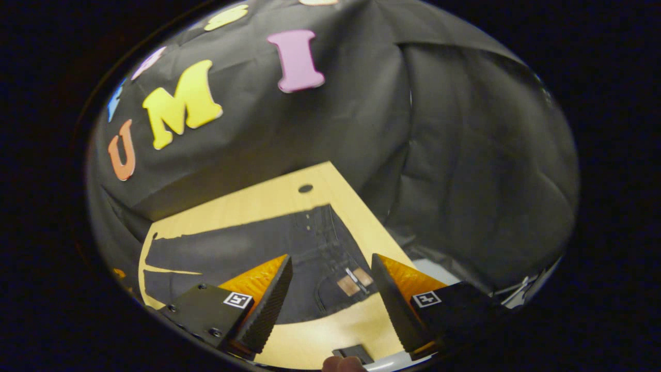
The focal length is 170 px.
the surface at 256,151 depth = 546 millimetres.
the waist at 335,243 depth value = 361 millimetres.
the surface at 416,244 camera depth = 942 millimetres.
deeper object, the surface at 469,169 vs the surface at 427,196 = The surface at 427,196.
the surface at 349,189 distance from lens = 545 millimetres.
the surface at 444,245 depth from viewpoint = 774 millimetres.
